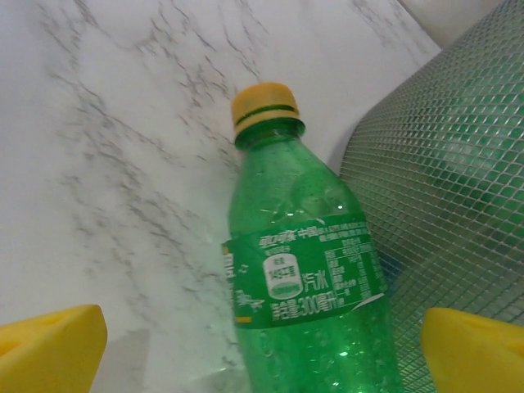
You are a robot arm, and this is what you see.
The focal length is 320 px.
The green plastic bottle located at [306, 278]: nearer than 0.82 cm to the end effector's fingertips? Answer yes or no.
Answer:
no
